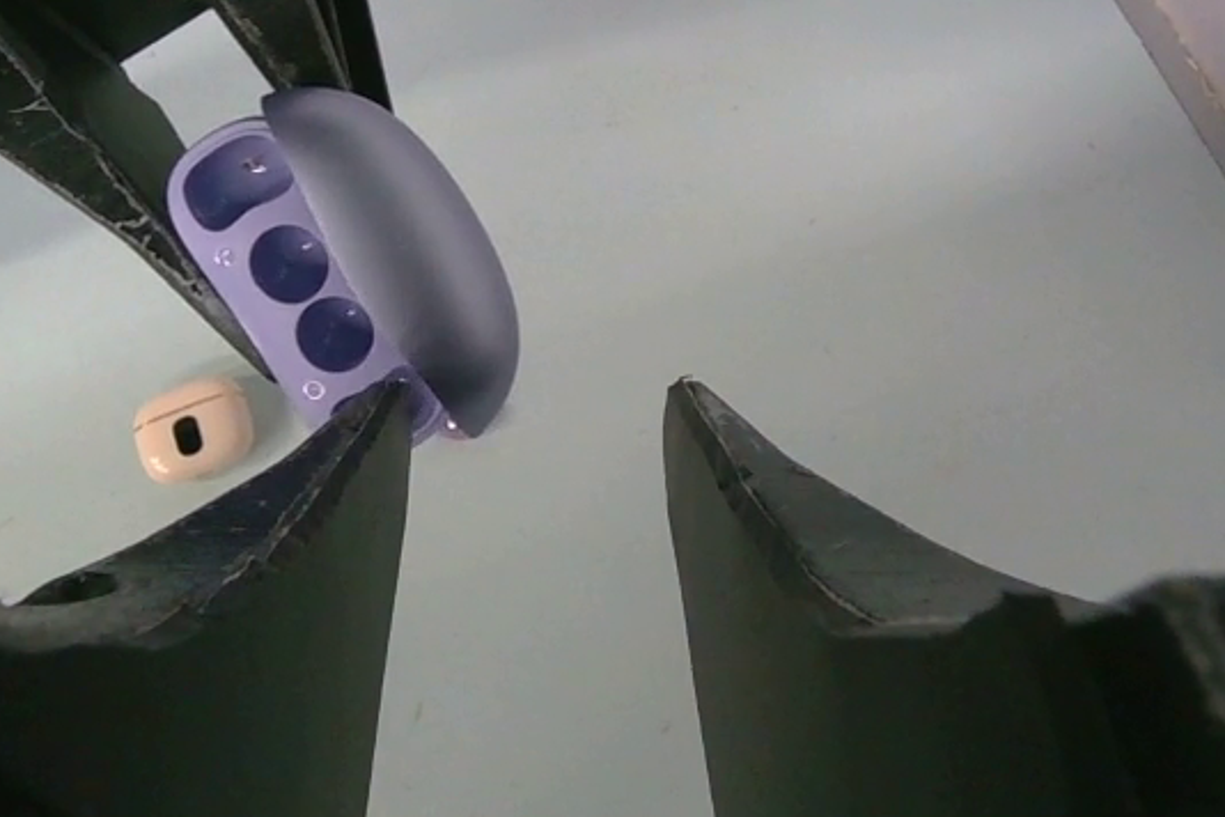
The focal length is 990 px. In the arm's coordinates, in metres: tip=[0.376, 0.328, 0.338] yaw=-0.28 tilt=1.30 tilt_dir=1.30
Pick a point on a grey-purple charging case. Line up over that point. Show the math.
Grey-purple charging case: at (326, 223)
Where the gripper would land: (557, 609)
Gap right in the picture ≈ -0.030 m
Gap up in the picture ≈ 0.022 m
Picture right, in the arm's axes = (cos(yaw), sin(yaw)) = (cos(-0.28), sin(-0.28)) = (0.961, -0.276)
Picture up, in the arm's axes = (-sin(yaw), cos(yaw)) = (0.276, 0.961)
Move = gap right * picture right + gap up * picture up = -0.030 * (0.961, -0.276) + 0.022 * (0.276, 0.961) = (-0.023, 0.029) m
New position = tip + move = (0.376, 0.328) + (-0.023, 0.029) = (0.353, 0.357) m
Length of the move = sqrt((-0.023)^2 + 0.029^2) = 0.037 m
Lined up already (within 0.02 m)? 0.037 >= 0.02, so no
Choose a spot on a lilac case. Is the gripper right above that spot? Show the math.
Lilac case: at (237, 207)
Where the gripper would land: (557, 609)
Gap right in the picture ≈ -0.050 m
Gap up in the picture ≈ 0.034 m
Picture right, in the arm's axes = (cos(yaw), sin(yaw)) = (cos(-0.28), sin(-0.28)) = (0.961, -0.276)
Picture up, in the arm's axes = (-sin(yaw), cos(yaw)) = (0.276, 0.961)
Move = gap right * picture right + gap up * picture up = -0.050 * (0.961, -0.276) + 0.034 * (0.276, 0.961) = (-0.039, 0.046) m
New position = tip + move = (0.376, 0.328) + (-0.039, 0.046) = (0.337, 0.374) m
Length of the move = sqrt((-0.039)^2 + 0.046^2) = 0.060 m
Lined up (within 0.02 m)? 0.060 >= 0.02, so no
